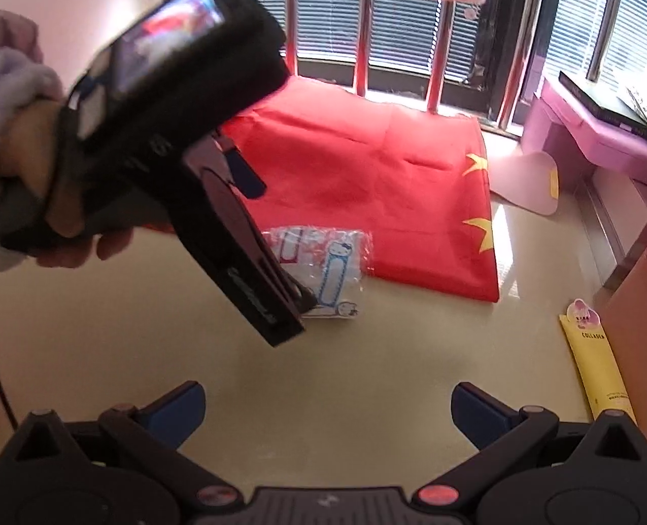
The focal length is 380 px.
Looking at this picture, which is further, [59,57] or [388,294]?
[59,57]

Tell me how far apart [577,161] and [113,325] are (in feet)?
1.96

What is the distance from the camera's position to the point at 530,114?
534mm

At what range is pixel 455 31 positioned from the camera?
0.58 m

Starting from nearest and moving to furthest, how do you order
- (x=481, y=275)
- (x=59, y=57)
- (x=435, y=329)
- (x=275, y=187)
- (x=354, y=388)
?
(x=354, y=388)
(x=435, y=329)
(x=481, y=275)
(x=275, y=187)
(x=59, y=57)

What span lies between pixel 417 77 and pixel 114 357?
678 mm

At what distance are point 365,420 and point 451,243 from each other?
20.2 cm

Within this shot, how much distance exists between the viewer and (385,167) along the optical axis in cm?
44.8

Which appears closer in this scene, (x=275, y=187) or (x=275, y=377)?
(x=275, y=377)

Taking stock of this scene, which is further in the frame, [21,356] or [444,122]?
[444,122]

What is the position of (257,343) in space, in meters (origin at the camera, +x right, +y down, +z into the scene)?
(-0.051, 0.063, 0.285)

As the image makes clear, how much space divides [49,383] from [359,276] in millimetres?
273

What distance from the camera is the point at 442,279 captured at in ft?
1.07

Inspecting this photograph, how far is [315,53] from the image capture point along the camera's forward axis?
2.146 feet

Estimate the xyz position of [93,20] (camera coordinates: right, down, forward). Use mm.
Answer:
(-471, -514, 550)

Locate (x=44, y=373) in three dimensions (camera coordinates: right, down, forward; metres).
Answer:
(-0.243, 0.090, 0.251)

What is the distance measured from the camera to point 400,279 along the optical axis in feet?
1.09

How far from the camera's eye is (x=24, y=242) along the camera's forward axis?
0.454 feet

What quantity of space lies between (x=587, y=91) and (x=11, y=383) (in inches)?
29.60

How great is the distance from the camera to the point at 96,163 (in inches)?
4.72

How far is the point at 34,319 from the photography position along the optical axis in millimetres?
290

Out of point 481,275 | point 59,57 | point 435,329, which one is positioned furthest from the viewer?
point 59,57

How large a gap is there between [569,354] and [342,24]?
25.18 inches
